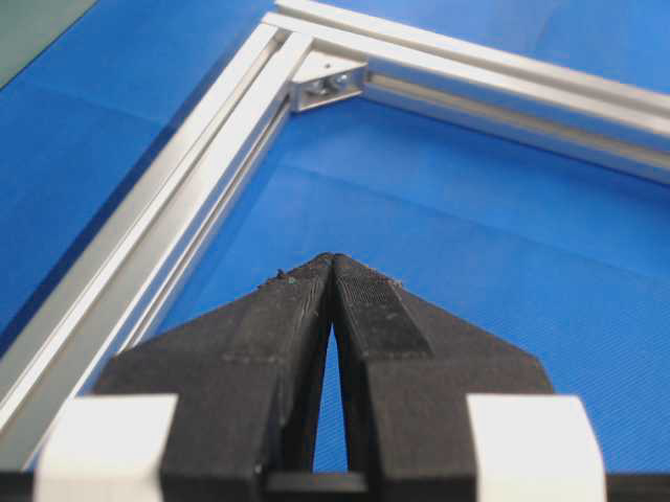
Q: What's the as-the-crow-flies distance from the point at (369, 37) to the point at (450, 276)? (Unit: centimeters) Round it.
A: Approx. 13 cm.
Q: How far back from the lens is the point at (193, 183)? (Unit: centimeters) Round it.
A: Approx. 26 cm.
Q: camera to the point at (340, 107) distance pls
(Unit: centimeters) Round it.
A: Approx. 34 cm.
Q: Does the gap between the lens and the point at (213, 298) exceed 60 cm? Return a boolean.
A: False
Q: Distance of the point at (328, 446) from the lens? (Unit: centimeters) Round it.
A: Approx. 22 cm.
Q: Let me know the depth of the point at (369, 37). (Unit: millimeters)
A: Approx. 331 mm.
